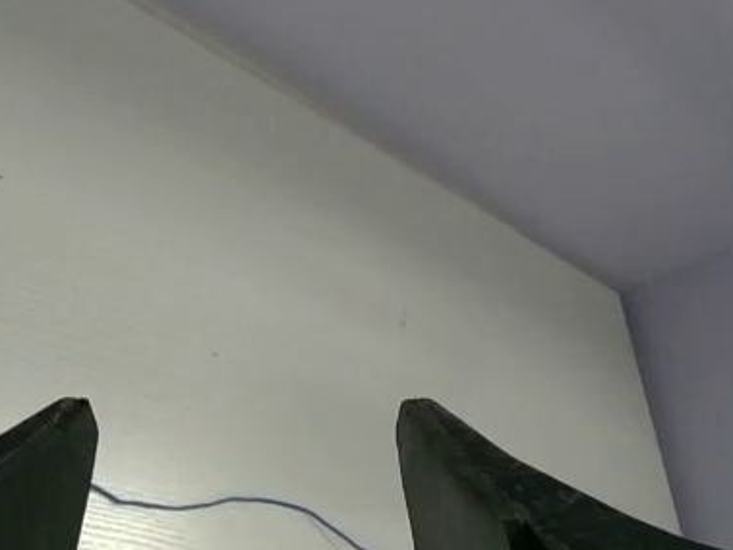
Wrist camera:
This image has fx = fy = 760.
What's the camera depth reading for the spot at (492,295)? around 31 in
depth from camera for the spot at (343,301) around 24 in
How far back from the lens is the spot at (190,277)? around 20 in
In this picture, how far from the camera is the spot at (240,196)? around 23 in
